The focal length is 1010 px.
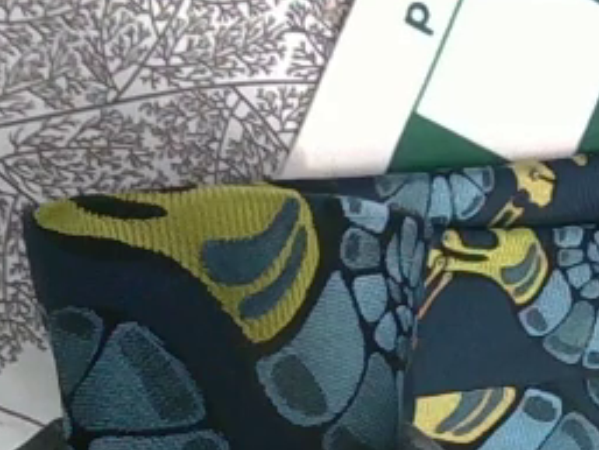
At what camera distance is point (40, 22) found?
0.592 ft

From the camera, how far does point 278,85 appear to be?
0.638 feet

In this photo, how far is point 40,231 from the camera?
0.387 ft

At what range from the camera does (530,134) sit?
0.21 metres

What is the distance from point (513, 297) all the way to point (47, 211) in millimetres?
109

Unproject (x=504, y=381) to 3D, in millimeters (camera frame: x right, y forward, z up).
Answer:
(41, 201, -32)

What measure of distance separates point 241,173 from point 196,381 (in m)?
0.09

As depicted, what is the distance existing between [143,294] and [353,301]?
0.03 metres

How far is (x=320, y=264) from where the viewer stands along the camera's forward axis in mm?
118

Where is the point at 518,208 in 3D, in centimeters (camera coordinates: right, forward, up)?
(4.3, 20.3, 0.3)

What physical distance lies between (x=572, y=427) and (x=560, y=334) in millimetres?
22

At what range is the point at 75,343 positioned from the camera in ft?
0.38

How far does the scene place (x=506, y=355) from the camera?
0.657 ft

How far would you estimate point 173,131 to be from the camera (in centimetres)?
18.9

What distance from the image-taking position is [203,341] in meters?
0.11

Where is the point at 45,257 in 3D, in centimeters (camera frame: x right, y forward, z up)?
(-3.0, 11.8, -0.4)
